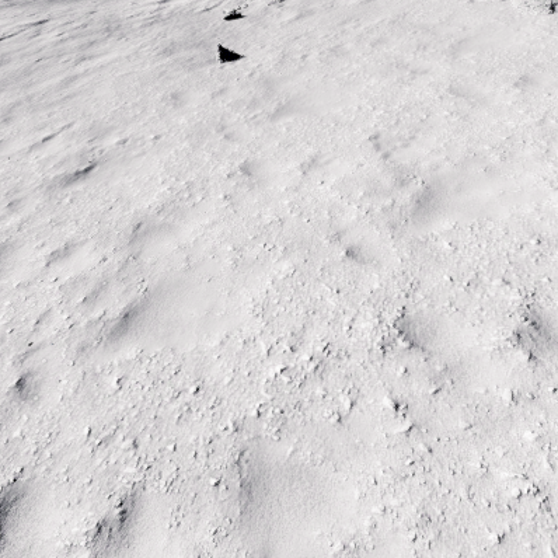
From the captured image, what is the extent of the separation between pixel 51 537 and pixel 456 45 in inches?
451

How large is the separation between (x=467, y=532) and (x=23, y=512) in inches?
144

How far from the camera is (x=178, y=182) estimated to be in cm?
757

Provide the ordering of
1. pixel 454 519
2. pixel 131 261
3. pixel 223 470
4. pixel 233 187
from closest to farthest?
pixel 454 519
pixel 223 470
pixel 131 261
pixel 233 187

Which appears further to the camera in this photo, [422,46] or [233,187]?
[422,46]

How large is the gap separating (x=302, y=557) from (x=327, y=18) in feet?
46.8

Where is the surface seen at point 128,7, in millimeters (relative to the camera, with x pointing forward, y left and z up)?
(18593, 6588, 11789)

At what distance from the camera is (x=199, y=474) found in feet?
13.0

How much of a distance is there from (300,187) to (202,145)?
2.60 meters

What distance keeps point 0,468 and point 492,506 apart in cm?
429

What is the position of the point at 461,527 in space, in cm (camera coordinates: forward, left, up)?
(353, -133, -184)

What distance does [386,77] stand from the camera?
9.62m

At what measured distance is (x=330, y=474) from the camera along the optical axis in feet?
12.8

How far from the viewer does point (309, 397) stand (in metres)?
4.44

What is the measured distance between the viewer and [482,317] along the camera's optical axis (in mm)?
4865

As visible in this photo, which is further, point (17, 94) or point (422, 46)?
point (17, 94)

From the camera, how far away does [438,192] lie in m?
6.51

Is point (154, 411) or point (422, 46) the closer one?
point (154, 411)

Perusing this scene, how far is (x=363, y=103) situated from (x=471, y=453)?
695cm

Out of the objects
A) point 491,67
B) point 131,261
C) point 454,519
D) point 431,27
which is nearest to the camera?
point 454,519

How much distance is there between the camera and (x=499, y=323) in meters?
4.79

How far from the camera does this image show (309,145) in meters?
7.95

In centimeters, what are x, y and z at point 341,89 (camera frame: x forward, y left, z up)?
(955, -126, 400)
